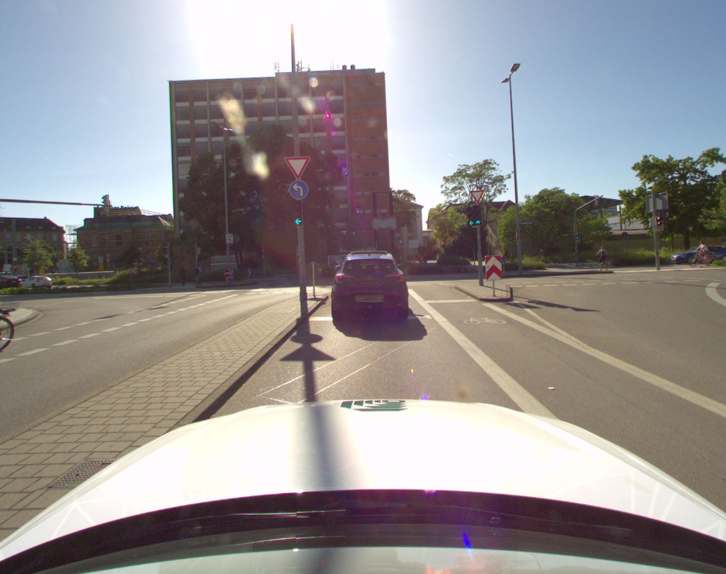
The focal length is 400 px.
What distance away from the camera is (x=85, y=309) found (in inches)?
612

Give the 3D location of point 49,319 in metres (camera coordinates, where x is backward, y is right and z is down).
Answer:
(-12.99, -10.09, 0.99)

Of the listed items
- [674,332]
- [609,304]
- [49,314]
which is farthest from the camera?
[49,314]

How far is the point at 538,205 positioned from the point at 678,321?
3606 cm

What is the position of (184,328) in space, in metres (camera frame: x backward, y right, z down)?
(-8.92, -3.94, 0.89)

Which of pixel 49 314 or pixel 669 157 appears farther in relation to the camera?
pixel 669 157

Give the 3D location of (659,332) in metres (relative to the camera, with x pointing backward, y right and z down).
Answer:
(-7.11, 5.27, 0.78)

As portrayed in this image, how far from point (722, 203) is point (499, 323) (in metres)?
39.3

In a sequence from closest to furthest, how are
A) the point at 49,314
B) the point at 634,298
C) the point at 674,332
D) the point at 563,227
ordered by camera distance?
the point at 674,332, the point at 634,298, the point at 49,314, the point at 563,227

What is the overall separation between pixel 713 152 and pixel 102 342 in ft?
187

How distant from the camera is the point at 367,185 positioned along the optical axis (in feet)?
253

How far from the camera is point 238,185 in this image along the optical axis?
4865 centimetres

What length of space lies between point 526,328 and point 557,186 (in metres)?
43.3

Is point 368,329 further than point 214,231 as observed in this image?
No

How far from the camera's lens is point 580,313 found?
928 centimetres

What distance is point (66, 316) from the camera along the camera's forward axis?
13.5 metres

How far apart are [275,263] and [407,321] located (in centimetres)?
5637

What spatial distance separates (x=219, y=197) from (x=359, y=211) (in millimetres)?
34830

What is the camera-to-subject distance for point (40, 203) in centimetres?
2154

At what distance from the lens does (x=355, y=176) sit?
77053 millimetres

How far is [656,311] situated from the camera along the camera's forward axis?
9.30 meters

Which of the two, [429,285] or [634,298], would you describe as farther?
[429,285]

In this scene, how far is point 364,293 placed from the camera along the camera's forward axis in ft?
28.4
